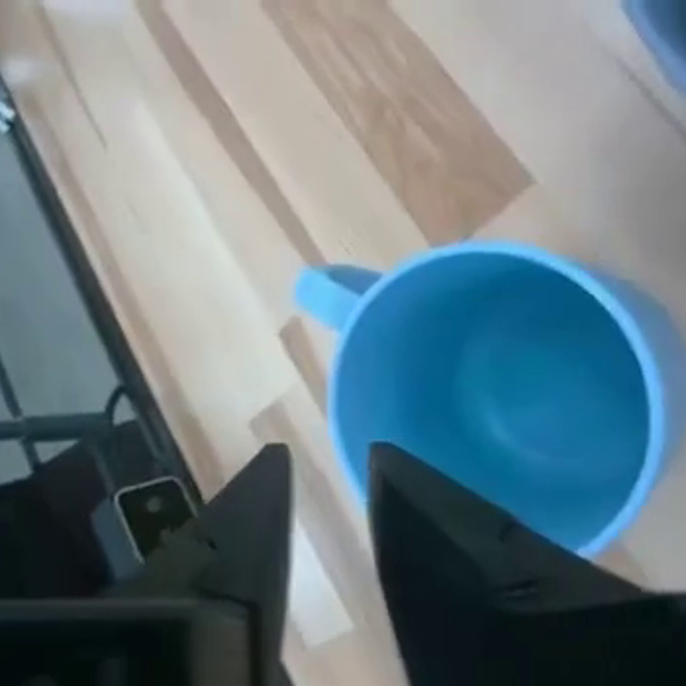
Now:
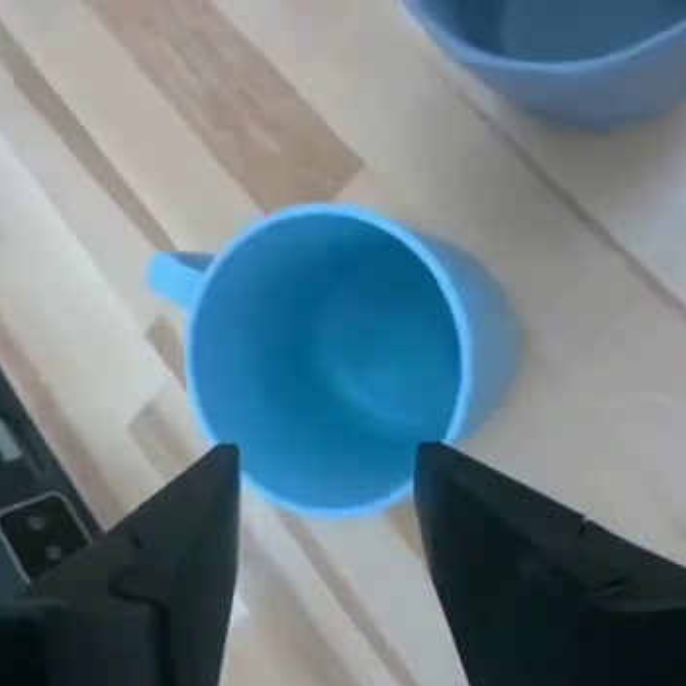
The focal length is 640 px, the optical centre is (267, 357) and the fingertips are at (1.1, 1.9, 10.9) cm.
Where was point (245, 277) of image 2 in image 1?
[401, 305]
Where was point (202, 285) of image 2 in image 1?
[356, 311]
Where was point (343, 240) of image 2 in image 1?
[511, 276]
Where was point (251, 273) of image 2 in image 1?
[408, 302]
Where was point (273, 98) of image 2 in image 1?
[439, 101]
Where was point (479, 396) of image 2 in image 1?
[664, 456]
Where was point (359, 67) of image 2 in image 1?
[542, 71]
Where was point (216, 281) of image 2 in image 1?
[370, 308]
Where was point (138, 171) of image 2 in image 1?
[285, 165]
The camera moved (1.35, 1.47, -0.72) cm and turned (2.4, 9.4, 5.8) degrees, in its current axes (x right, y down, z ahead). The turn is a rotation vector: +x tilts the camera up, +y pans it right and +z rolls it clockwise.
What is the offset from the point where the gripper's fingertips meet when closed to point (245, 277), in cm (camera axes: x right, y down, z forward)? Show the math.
Match in image 1: (401, 305)
Lens distortion: small
With the camera's turn undone = (401, 305) rotated by (-2.4, -9.4, -5.8) degrees = (290, 325)
Disparity in y = 325 - 277 = 48 px
Pixels from centre = 325 - 357 = -32 px
Depth = (focal length × move down - pixels from centre × move ahead) / disparity = (640 × 1.47 - (-32) × (-0.72)) / 48 = (940.8 - 23.04) / 48 = 917.76 / 48 = 19.1 cm
Right of the camera = (x - centre x) × depth / focal length = (245 - 267) × 19.1 / 640 = -0.7 cm
Down from the camera = (y - centre y) × depth / focal length = (277 - 357) × 19.1 / 640 = -2.4 cm
From the fingertips = (right, down, depth) - fingertips = (-0.7, -2.4, 19.1) - (1.1, 1.9, 10.9) = (-1.8, -4.3, 8.2) cm
If I closed now, would that point be between the fingertips? no
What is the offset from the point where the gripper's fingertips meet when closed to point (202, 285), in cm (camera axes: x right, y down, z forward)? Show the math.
Match in image 1: (356, 311)
Lens distortion: small
With the camera's turn undone = (356, 311) rotated by (-2.4, -9.4, -5.8) degrees = (247, 335)
Disparity in y = 335 - 285 = 50 px
Pixels from centre = 335 - 357 = -22 px
Depth = (focal length × move down - pixels from centre × move ahead) / disparity = (640 × 1.47 - (-22) × (-0.72)) / 50 = (940.8 - 15.84) / 50 = 924.96 / 50 = 18.5 cm
Right of the camera = (x - centre x) × depth / focal length = (202 - 267) × 18.5 / 640 = -1.9 cm
Down from the camera = (y - centre y) × depth / focal length = (285 - 357) × 18.5 / 640 = -2.1 cm
From the fingertips = (right, down, depth) - fingertips = (-1.9, -2.1, 18.5) - (1.1, 1.9, 10.9) = (-3.0, -4.0, 7.6) cm
If I closed now, would that point be between the fingertips? no
